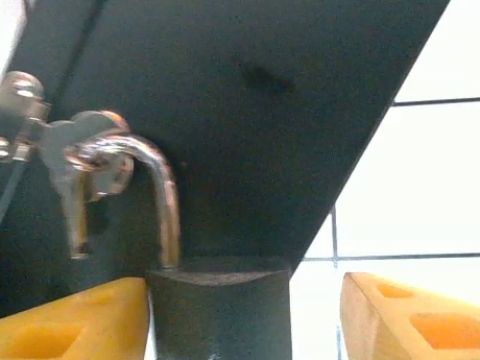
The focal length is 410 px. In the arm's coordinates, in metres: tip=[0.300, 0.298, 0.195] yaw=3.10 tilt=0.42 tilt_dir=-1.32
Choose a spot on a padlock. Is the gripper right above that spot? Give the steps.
Padlock: pixel (222, 322)
Spot straight below the gripper: (242, 297)
Gap right in the image ~ -0.002 m
Gap up in the image ~ 0.001 m
Image right, in the arm's axes = (cos(yaw), sin(yaw)) = (cos(3.10), sin(3.10)) = (-0.999, 0.042)
Image up, in the arm's axes = (-sin(yaw), cos(yaw)) = (-0.042, -0.999)
Move = gap right * image right + gap up * image up = -0.002 * (-0.999, 0.042) + 0.001 * (-0.042, -0.999) = (0.002, -0.001) m
Goal = tip + move = (0.300, 0.298) + (0.002, -0.001) = (0.302, 0.297) m
Distance to move = sqrt(0.002**2 + (-0.001)**2) = 0.002 m
Lined up (within 0.02 m)? 0.002 < 0.02, so yes
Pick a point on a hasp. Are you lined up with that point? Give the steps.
Hasp: pixel (25, 124)
Spot straight below the gripper: (242, 297)
Gap right in the image ~ -0.052 m
Gap up in the image ~ 0.040 m
Image right, in the arm's axes = (cos(yaw), sin(yaw)) = (cos(3.10), sin(3.10)) = (-0.999, 0.042)
Image up, in the arm's axes = (-sin(yaw), cos(yaw)) = (-0.042, -0.999)
Move = gap right * image right + gap up * image up = -0.052 * (-0.999, 0.042) + 0.040 * (-0.042, -0.999) = (0.050, -0.042) m
Goal = tip + move = (0.300, 0.298) + (0.050, -0.042) = (0.350, 0.256) m
Distance to move = sqrt(0.050**2 + (-0.042)**2) = 0.065 m
Lined up (within 0.02 m)? 0.065 >= 0.02, so no
